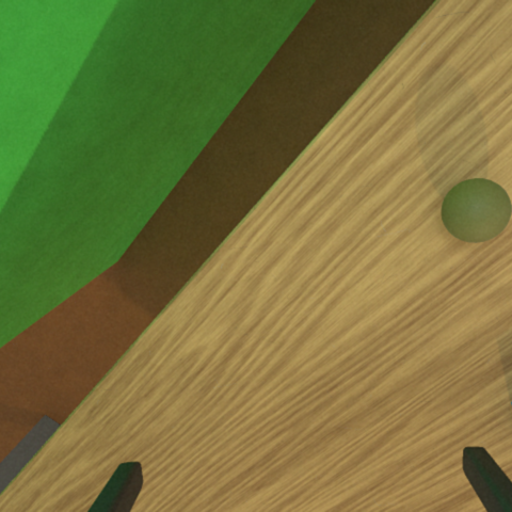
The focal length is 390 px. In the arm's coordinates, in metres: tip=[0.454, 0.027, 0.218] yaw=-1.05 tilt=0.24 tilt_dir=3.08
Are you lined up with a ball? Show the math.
Ball: at (476, 210)
Where the gripper would land: (327, 248)
Gap right in the picture ≈ 0.093 m
Gap up in the picture ≈ 0.042 m
Picture right, in the arm's axes = (cos(yaw), sin(yaw)) = (cos(-1.05), sin(-1.05)) = (0.498, -0.867)
Picture up, in the arm's axes = (-sin(yaw), cos(yaw)) = (0.867, 0.498)
Move = gap right × picture right + gap up × picture up = 0.093 × (0.498, -0.867) + 0.042 × (0.867, 0.498) = (0.083, -0.060) m
New position = tip + move = (0.454, 0.027) + (0.083, -0.060) = (0.537, -0.033) m
Length of the move = √(0.083² + (-0.060)²) = 0.102 m
Lined up (within 0.02 m)? 0.102 ≥ 0.02, so no
